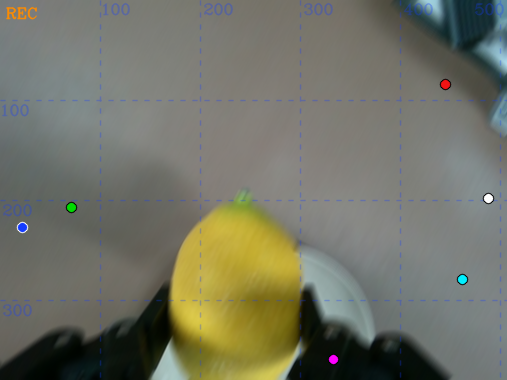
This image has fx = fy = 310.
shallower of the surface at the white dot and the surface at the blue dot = The surface at the blue dot
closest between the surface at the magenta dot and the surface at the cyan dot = The surface at the magenta dot
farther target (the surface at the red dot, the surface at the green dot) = The surface at the red dot
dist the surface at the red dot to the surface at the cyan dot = 0.200m
